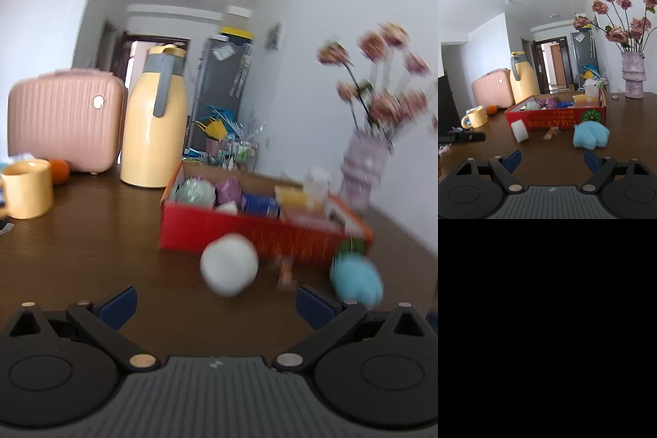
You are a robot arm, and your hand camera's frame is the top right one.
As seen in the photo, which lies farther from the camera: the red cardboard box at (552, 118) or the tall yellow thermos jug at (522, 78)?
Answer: the tall yellow thermos jug
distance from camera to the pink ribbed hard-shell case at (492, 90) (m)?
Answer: about 0.689 meters
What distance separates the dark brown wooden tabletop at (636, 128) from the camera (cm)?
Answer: about 30.8 centimeters
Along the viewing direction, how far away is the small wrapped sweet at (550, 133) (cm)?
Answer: about 35.2 centimeters
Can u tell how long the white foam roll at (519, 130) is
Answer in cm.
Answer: about 6.0 centimeters
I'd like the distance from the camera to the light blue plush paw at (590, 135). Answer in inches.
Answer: about 10.7 inches
